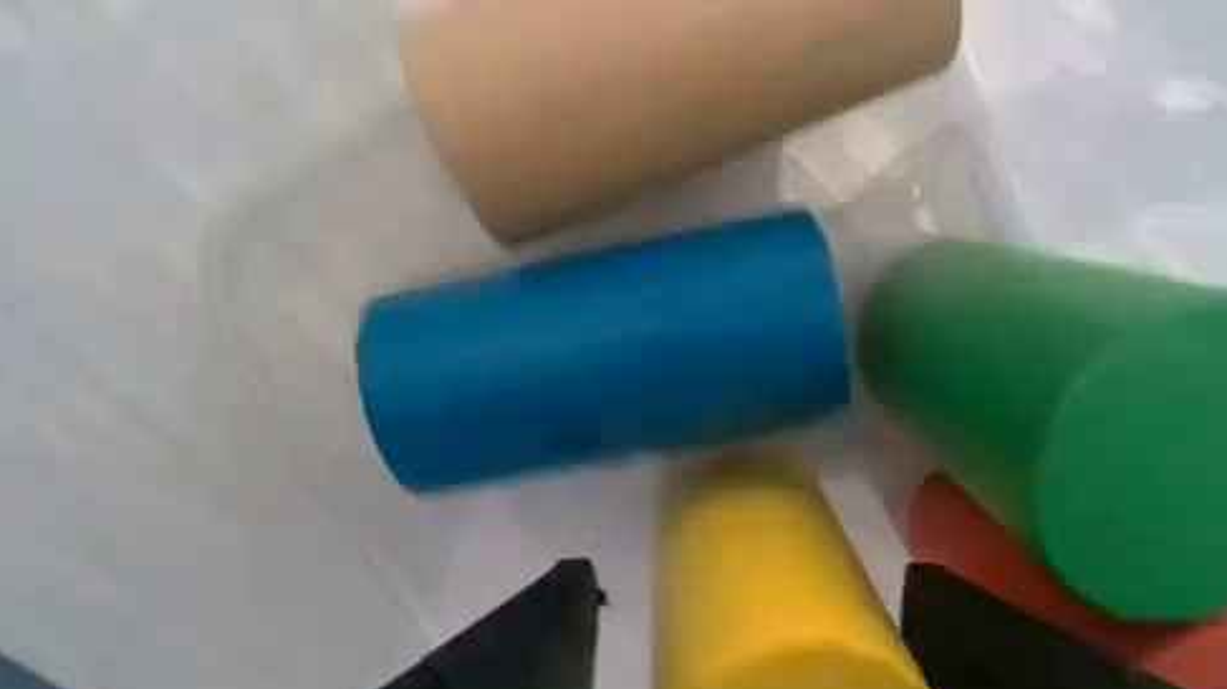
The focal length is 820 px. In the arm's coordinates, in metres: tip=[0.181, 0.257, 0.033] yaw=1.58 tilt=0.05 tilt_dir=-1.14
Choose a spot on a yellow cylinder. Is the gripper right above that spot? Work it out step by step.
Yellow cylinder: at (788, 662)
Where the gripper would land: (758, 589)
Gap right in the picture ≈ 0.001 m
Gap up in the picture ≈ 0.013 m (measured parallel to the ground, though from here the point appears below the landing spot)
Picture right, in the arm's axes = (cos(yaw), sin(yaw)) = (cos(1.58), sin(1.58)) = (-0.009, 1.000)
Picture up, in the arm's axes = (-sin(yaw), cos(yaw)) = (-1.000, -0.009)
Move = gap right · picture right + gap up · picture up = 0.001 · (-0.009, 1.000) + 0.013 · (-1.000, -0.009) = (-0.013, 0.001) m
New position = tip + move = (0.181, 0.257) + (-0.013, 0.001) = (0.168, 0.258) m
Distance to move = √((-0.013)² + 0.001²) = 0.013 m
Lined up (within 0.02 m)? 0.013 < 0.02, so yes
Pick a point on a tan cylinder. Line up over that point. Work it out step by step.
Tan cylinder: at (670, 92)
Where the gripper would land: (758, 589)
Gap right in the picture ≈ -0.012 m
Gap up in the picture ≈ 0.061 m
Picture right, in the arm's axes = (cos(yaw), sin(yaw)) = (cos(1.58), sin(1.58)) = (-0.009, 1.000)
Picture up, in the arm's axes = (-sin(yaw), cos(yaw)) = (-1.000, -0.009)
Move = gap right · picture right + gap up · picture up = -0.012 · (-0.009, 1.000) + 0.061 · (-1.000, -0.009) = (-0.061, -0.013) m
New position = tip + move = (0.181, 0.257) + (-0.061, -0.013) = (0.120, 0.244) m
Distance to move = √((-0.061)² + (-0.013)²) = 0.062 m
Lined up already (within 0.02 m)? 0.062 ≥ 0.02, so no
